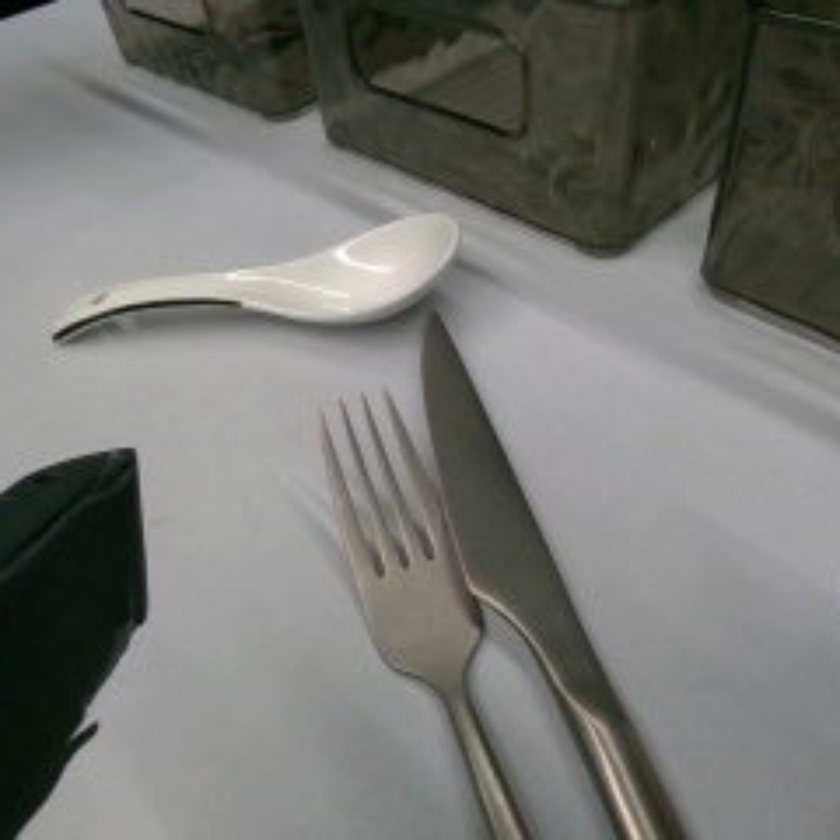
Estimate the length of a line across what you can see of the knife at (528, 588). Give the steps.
Real span ~ 1.6 cm
Edge pixels: (491, 606), (558, 574)
Span in pixels = sqrt((558 - 491)**2 + (606 - 574)**2) = 74 px
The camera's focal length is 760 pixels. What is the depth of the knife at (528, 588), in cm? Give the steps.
Distance from the camera = focal length * real span / span in pixels = 760 * 1.6 / 74 = 16.4 cm
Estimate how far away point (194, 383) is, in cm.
22.2
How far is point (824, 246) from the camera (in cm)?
18.9
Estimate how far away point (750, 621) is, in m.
0.151
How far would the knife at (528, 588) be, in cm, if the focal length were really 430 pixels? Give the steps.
Distance from the camera = focal length * real span / span in pixels = 430 * 1.6 / 74 = 9.3 cm
